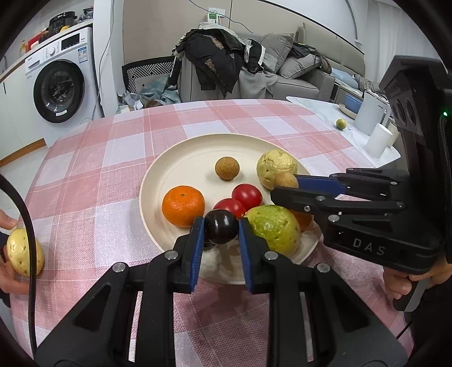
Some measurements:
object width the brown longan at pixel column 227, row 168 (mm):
28
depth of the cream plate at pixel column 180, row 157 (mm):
218
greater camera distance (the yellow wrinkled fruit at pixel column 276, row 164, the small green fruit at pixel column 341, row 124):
small green fruit
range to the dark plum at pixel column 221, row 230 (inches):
4.4
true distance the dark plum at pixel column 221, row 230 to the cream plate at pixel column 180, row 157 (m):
0.133
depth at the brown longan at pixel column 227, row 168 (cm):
19.6
